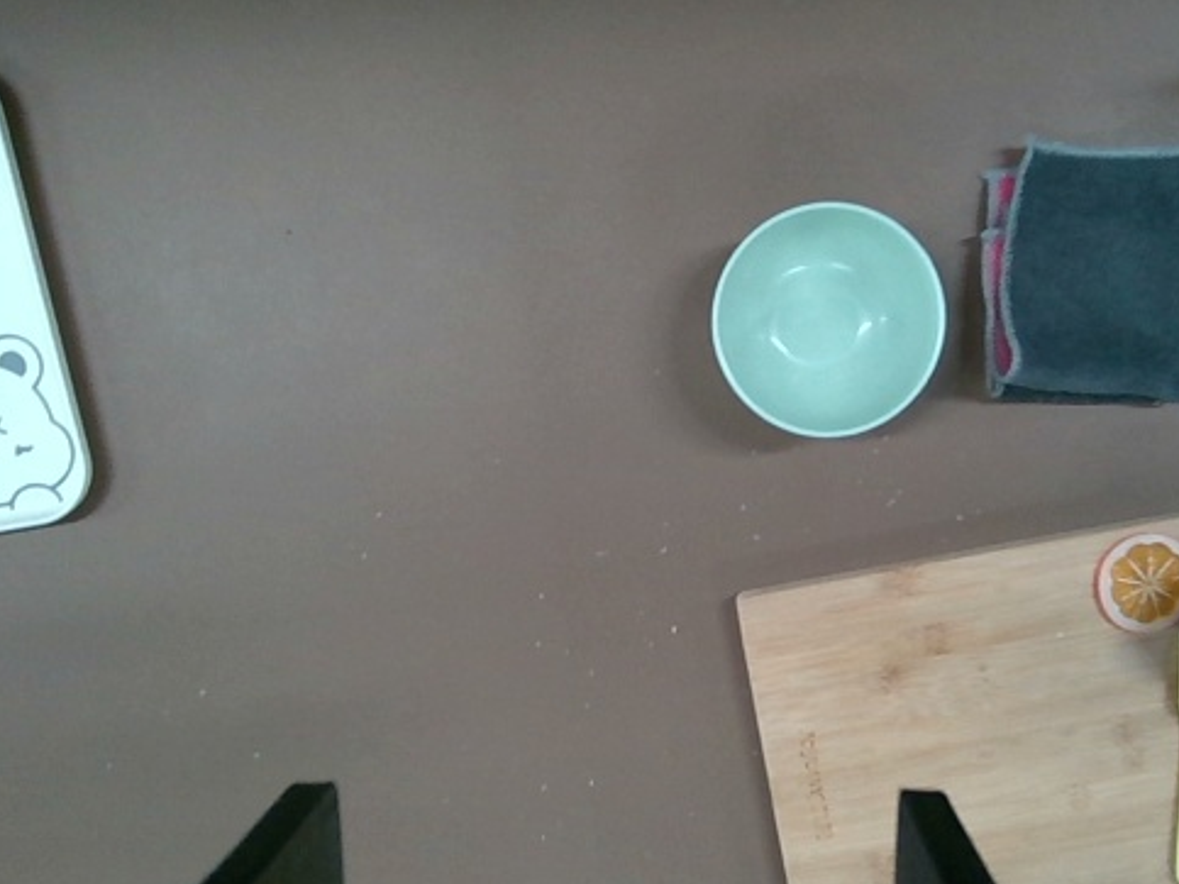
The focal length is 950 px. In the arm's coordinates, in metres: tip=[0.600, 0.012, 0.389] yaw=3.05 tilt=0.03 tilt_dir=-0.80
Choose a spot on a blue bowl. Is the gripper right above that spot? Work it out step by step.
Blue bowl: at (826, 316)
Where the gripper would land: (682, 507)
Error right in the picture ≈ 0.081 m
Error up in the picture ≈ 0.109 m
Picture right, in the arm's axes = (cos(yaw), sin(yaw)) = (cos(3.05), sin(3.05)) = (-0.996, 0.091)
Picture up, in the arm's axes = (-sin(yaw), cos(yaw)) = (-0.091, -0.996)
Move = error right × picture right + error up × picture up = 0.081 × (-0.996, 0.091) + 0.109 × (-0.091, -0.996) = (-0.091, -0.101) m
Target = tip + move = (0.600, 0.012) + (-0.091, -0.101) = (0.509, -0.089) m
Length of the move = √((-0.091)² + (-0.101)²) = 0.136 m
Lined up (within 0.02 m)? 0.136 ≥ 0.02, so no
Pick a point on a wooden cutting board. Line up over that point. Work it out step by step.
Wooden cutting board: at (972, 677)
Where the gripper would land: (682, 507)
Error right in the picture ≈ 0.168 m
Error up in the picture ≈ -0.099 m
Picture right, in the arm's axes = (cos(yaw), sin(yaw)) = (cos(3.05), sin(3.05)) = (-0.996, 0.091)
Picture up, in the arm's axes = (-sin(yaw), cos(yaw)) = (-0.091, -0.996)
Move = error right × picture right + error up × picture up = 0.168 × (-0.996, 0.091) + (-0.099) × (-0.091, -0.996) = (-0.158, 0.114) m
Target = tip + move = (0.600, 0.012) + (-0.158, 0.114) = (0.442, 0.126) m
Length of the move = √((-0.158)² + 0.114²) = 0.195 m
Lined up before the move (within 0.02 m)? 0.195 ≥ 0.02, so no
